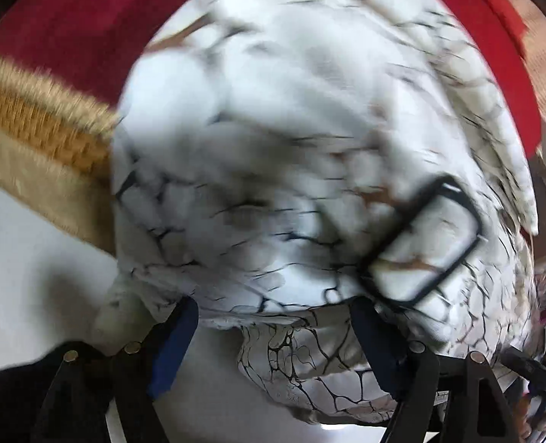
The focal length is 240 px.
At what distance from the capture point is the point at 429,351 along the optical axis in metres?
0.059

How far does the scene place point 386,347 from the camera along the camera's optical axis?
0.215 ft

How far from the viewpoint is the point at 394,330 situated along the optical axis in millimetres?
73

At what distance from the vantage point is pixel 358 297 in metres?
0.088

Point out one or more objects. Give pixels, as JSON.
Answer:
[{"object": "white garment", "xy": [294, 158]}]

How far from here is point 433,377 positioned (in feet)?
0.155

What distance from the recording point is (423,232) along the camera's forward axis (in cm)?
6.1

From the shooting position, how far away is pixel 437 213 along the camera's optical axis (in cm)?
5.8

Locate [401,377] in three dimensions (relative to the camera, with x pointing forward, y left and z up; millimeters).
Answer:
(55, -42, -50)

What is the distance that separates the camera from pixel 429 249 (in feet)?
0.198
